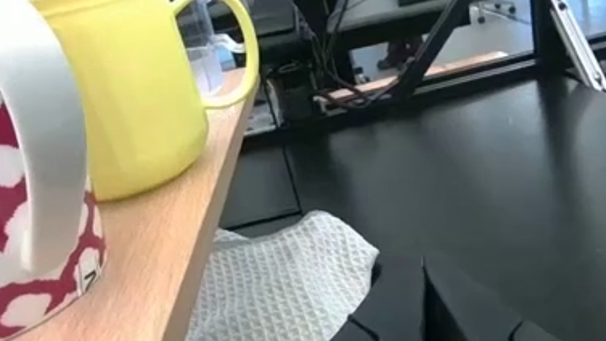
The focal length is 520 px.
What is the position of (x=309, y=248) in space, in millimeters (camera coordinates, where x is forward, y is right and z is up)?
(385, 6, -58)

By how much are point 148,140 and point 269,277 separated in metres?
0.16

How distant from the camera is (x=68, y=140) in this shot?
136 mm

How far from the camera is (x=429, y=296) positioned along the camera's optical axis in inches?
3.27

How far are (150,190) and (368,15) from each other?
0.90 meters

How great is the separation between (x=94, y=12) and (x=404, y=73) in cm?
53.9

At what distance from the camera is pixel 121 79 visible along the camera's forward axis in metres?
0.22

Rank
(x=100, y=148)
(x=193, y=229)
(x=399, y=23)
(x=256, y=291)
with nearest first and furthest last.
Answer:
(x=193, y=229), (x=100, y=148), (x=256, y=291), (x=399, y=23)

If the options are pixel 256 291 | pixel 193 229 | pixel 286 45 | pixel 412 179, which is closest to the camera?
pixel 193 229

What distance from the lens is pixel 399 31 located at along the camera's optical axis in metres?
1.06

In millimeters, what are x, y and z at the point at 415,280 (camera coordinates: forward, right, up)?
(87, 19, -19)

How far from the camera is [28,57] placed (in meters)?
0.12

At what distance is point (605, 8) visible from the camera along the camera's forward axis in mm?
3576

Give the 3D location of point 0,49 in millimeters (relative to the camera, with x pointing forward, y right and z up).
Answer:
(121, -64, 26)

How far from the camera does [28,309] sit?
0.535ft

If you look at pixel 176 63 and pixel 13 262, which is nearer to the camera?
pixel 13 262

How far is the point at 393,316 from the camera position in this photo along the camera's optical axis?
0.07m

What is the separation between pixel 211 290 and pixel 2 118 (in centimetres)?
24.3

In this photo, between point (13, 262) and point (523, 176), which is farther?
point (523, 176)

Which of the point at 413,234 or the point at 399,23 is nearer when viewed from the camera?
the point at 413,234

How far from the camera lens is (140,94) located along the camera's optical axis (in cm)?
22.9

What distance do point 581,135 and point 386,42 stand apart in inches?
25.43

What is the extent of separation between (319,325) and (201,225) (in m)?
0.14
